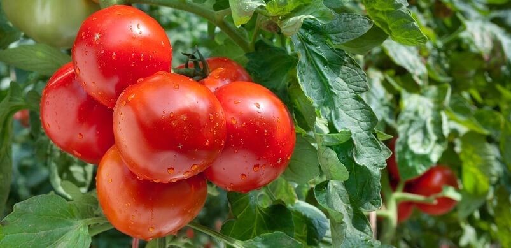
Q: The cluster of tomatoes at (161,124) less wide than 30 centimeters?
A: Yep.
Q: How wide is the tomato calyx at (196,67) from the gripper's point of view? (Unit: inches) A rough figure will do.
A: 1 inch, roughly.
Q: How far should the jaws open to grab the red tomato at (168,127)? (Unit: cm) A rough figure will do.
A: About 7 centimeters.
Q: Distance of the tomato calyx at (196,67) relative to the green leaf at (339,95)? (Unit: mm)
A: Looks like 108 millimeters.
